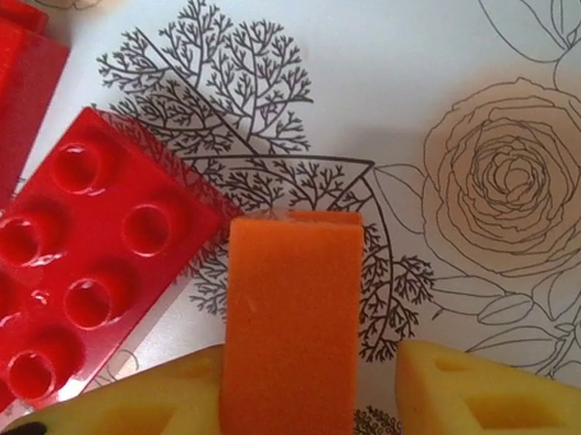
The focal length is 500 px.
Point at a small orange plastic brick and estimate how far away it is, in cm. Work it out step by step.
Pixel: (293, 296)
Edges: (227, 322), (356, 330)
Apparent size = √((356 - 227)² + (330 - 322)²) = 129 px
True size ≈ 1.8 cm
Distance from the camera = focal length × true size / apparent size = 500 × 1.8 / 129 = 7.0 cm
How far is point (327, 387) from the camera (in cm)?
7.0
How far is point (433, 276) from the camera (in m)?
0.100
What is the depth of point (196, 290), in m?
0.104
